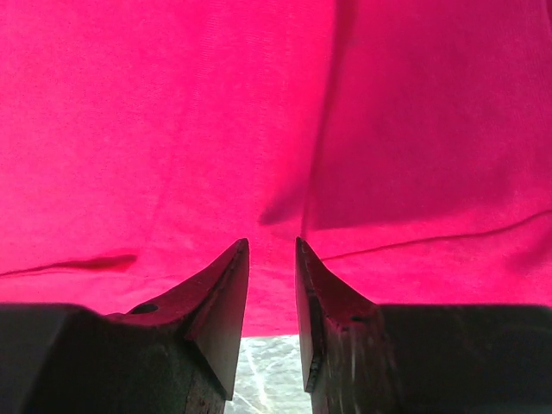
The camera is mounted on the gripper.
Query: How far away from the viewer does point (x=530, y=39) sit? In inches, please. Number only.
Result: 3.8
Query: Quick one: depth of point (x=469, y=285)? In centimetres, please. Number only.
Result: 16.6
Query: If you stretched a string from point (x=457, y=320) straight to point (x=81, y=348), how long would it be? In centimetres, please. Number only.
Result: 3.8
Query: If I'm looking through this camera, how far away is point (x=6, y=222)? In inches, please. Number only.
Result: 8.6
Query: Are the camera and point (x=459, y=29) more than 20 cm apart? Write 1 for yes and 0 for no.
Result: 0
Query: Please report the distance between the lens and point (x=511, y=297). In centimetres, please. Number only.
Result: 16.5
